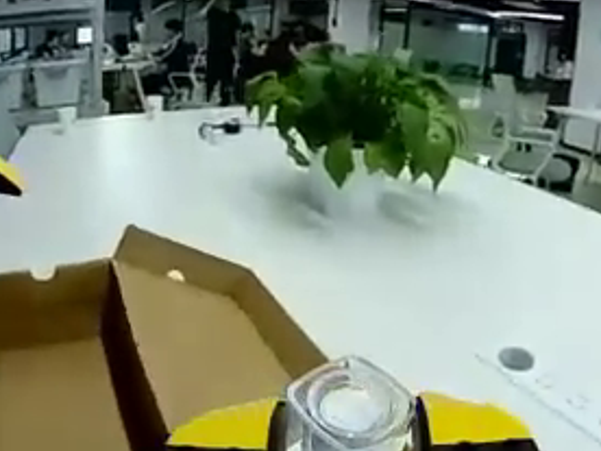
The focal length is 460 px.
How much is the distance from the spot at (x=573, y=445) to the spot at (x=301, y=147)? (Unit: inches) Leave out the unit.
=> 29.7
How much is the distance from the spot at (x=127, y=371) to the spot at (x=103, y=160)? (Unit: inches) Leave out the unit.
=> 33.3
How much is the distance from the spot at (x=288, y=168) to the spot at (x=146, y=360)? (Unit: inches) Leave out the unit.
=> 31.4
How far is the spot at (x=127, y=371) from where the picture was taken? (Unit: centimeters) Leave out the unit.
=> 37.1
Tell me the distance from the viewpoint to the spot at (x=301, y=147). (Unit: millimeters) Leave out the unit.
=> 940
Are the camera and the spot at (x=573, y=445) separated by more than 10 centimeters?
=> Yep
